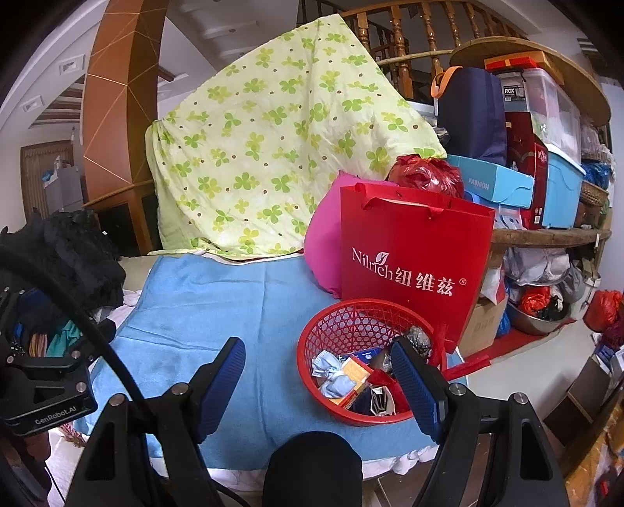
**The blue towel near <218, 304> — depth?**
707 millimetres

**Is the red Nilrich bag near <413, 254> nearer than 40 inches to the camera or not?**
yes

